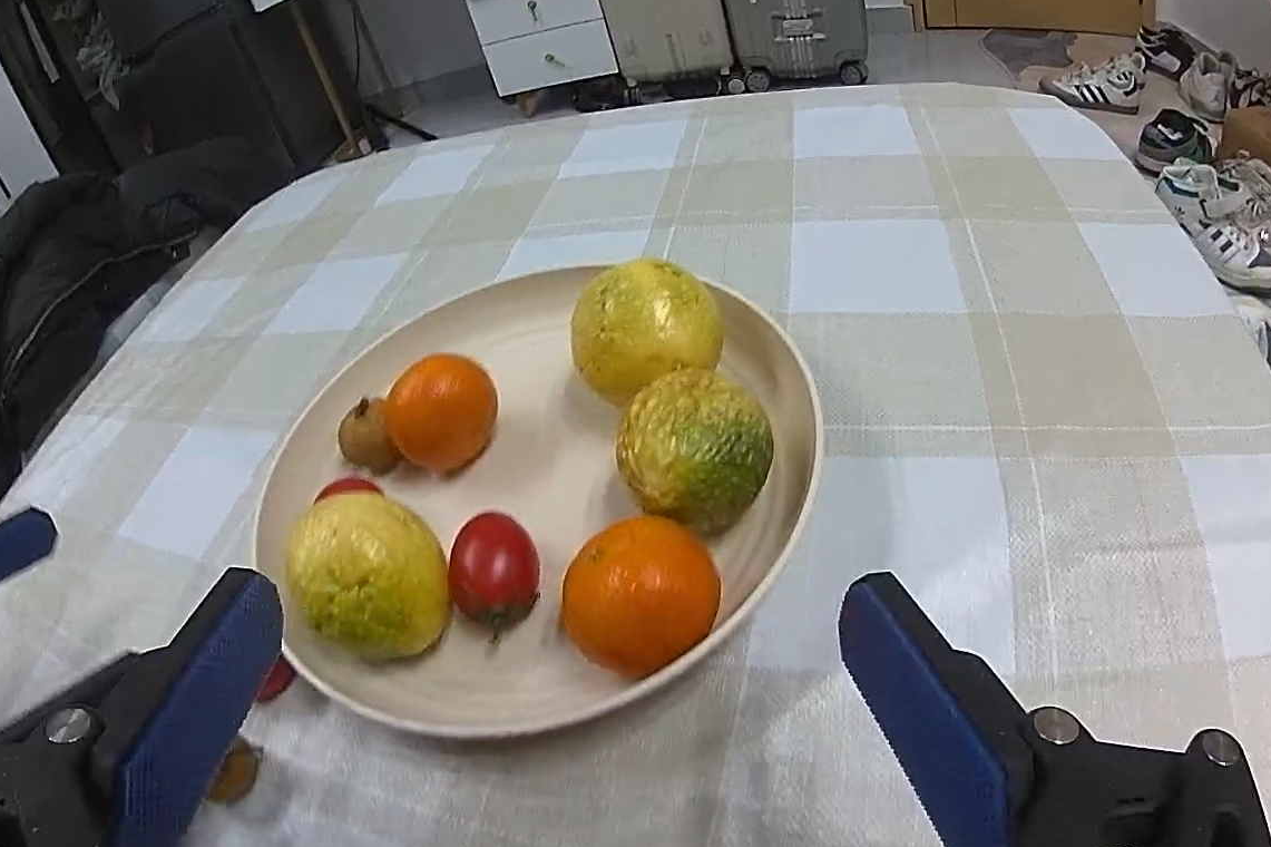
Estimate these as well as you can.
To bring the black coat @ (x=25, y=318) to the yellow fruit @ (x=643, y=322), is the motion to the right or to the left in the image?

Right

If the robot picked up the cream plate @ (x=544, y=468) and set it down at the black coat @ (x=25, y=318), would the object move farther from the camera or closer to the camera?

Farther

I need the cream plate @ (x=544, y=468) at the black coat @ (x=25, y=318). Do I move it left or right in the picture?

Left

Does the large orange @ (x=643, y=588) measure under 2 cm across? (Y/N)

N

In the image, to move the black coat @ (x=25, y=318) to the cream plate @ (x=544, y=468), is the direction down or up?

Down

